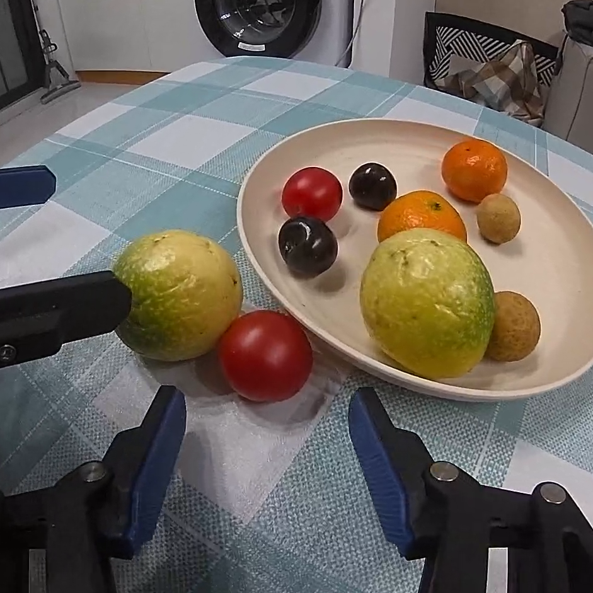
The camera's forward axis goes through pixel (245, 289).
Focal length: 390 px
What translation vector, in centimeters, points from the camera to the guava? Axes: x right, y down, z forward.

(-2.7, -0.3, 12.0)

